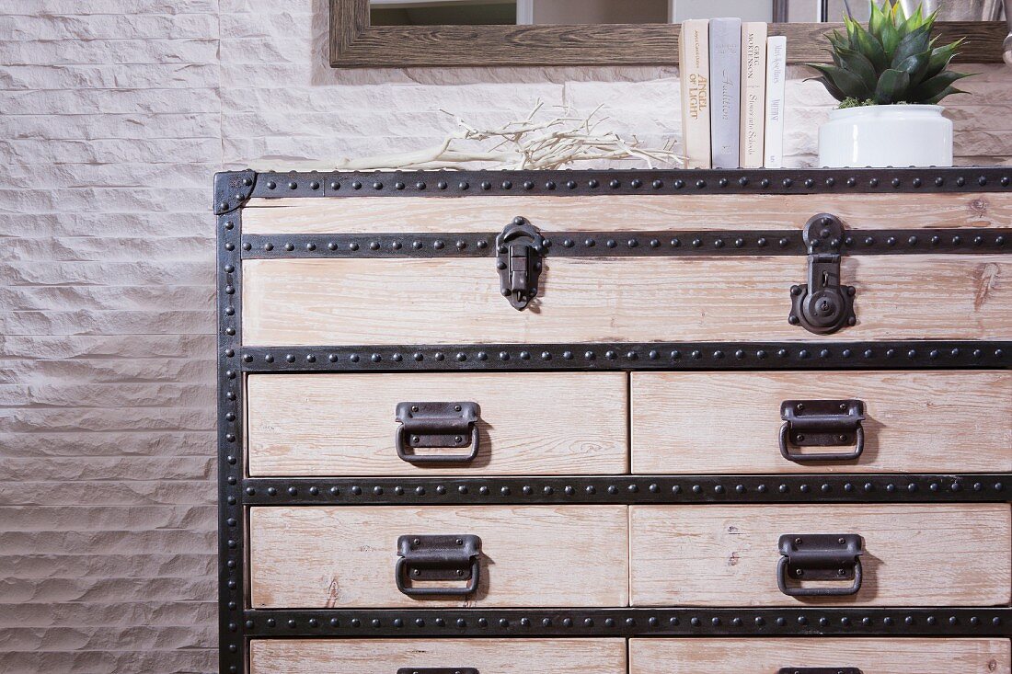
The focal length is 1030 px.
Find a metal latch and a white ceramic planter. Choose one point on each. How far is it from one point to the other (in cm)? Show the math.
Metal latch: pixel (822, 281), depth: about 139.0 cm
White ceramic planter: pixel (886, 137), depth: about 149.4 cm
Offset in the image plane: about 24.9 cm
Depth offset = 149.4 - 139.0 = 10.4 cm
Straight-line distance = sqrt(offset in the image plane^2 + depth offset^2) = sqrt(24.9^2 + 10.4^2) = 27.0 cm
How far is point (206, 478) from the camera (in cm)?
191.5
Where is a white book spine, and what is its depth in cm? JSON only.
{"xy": [726, 91], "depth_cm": 157.0}
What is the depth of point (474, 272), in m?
1.408
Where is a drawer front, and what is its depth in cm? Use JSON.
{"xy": [505, 554], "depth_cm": 140.7}
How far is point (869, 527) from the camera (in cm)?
140.5
